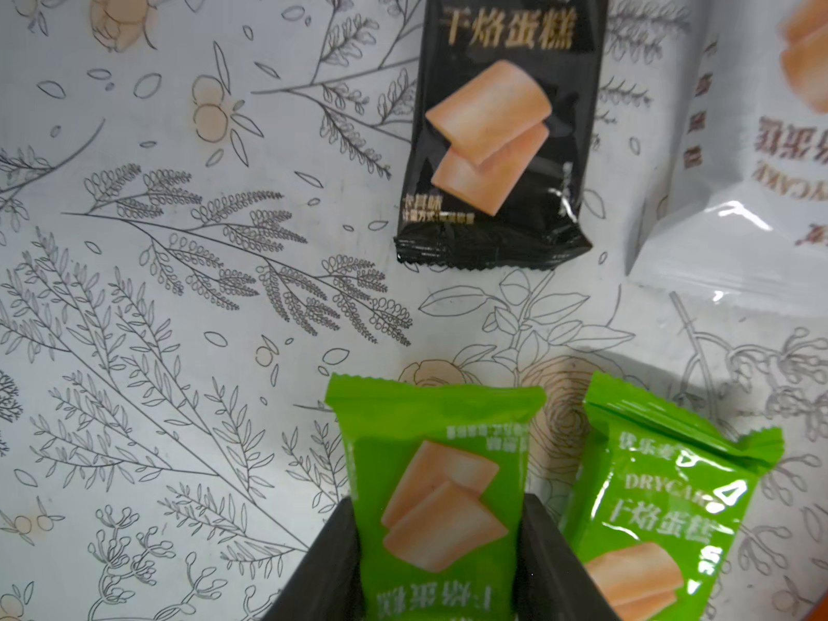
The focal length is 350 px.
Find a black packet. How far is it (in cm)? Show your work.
Position in the image: (532, 236)
Opposite edges: (412, 126), (591, 137)
Size in the image = √((591 - 412)² + (137 - 126)²) = 179 px
Real size ≈ 4.3 cm
Depth = focal length · real size / size in the image = 350 · 4.3 / 179 = 8.4 cm
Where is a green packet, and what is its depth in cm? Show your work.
Position in the image: (666, 482)
Opposite edges: (575, 485), (734, 535)
Size in the image = √((734 - 575)² + (535 - 485)²) = 167 px
Real size ≈ 4.4 cm
Depth = focal length · real size / size in the image = 350 · 4.4 / 167 = 9.2 cm
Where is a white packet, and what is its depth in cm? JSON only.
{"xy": [804, 106], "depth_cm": 8.0}
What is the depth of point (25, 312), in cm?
11.7
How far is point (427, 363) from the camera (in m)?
0.109
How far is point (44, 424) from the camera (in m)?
0.122
